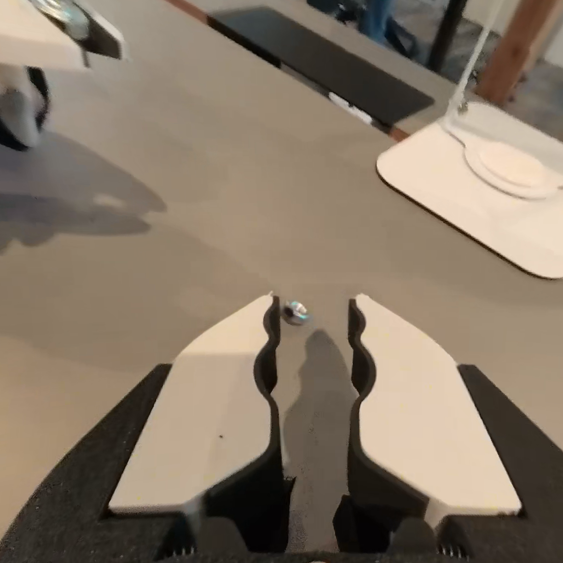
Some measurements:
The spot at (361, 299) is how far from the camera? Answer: approx. 11.9 cm
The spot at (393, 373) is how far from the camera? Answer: approx. 8.5 cm
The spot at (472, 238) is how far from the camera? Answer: approx. 26.5 cm
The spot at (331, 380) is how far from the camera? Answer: approx. 17.7 cm
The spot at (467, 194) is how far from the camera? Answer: approx. 29.5 cm
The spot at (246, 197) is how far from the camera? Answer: approx. 26.2 cm
